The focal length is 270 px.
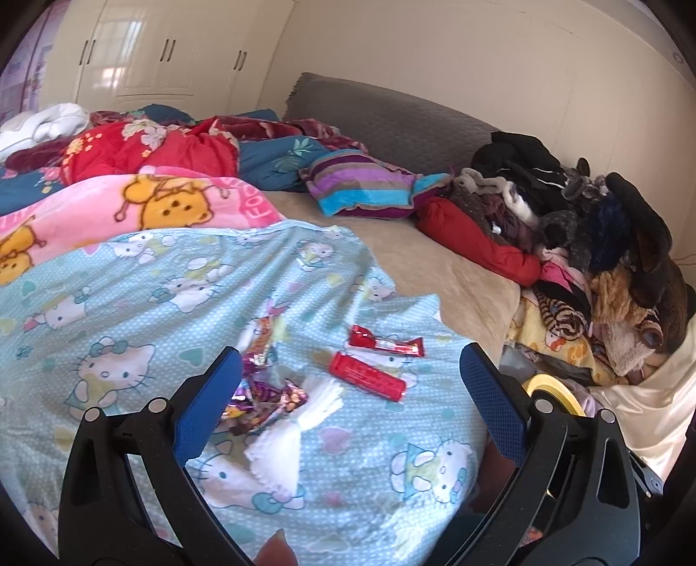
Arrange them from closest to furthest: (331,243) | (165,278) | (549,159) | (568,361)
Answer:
(165,278)
(331,243)
(568,361)
(549,159)

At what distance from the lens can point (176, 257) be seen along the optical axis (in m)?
0.375

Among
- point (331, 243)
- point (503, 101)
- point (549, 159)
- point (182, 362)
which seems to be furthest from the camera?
point (503, 101)

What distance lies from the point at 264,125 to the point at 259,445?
135.7cm

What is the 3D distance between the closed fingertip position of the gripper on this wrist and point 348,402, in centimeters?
18.3

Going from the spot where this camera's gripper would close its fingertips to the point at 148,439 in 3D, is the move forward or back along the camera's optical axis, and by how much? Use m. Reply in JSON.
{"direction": "back", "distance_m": 0.086}

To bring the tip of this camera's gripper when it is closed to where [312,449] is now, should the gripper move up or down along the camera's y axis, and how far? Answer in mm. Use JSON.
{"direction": "down", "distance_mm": 132}

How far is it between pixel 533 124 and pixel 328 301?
5.792 ft

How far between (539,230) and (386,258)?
0.690 m

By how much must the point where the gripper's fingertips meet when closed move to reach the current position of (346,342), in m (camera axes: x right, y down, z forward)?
(-0.002, 0.056, 0.235)

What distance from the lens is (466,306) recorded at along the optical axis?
1.859 ft

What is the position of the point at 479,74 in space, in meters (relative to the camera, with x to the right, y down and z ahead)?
(0.898, -1.379, 1.264)

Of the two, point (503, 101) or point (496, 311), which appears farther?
point (503, 101)

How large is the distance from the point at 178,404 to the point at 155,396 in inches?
8.30

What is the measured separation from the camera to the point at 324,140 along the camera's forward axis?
1.275 m

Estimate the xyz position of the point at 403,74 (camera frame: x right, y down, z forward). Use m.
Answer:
(0.417, -1.525, 1.556)

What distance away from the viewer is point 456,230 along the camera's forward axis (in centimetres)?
84.0

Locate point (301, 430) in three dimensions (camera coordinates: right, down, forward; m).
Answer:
(-0.043, 0.145, 0.221)

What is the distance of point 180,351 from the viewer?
0.253 metres

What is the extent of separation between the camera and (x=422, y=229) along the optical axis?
3.024 ft

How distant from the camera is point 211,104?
201.6 cm

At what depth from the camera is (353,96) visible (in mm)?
1625

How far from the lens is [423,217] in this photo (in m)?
0.900

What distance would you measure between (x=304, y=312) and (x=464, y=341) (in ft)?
0.878

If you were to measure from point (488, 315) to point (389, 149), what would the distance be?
4.349ft

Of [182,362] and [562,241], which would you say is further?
[562,241]

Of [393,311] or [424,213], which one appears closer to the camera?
[393,311]
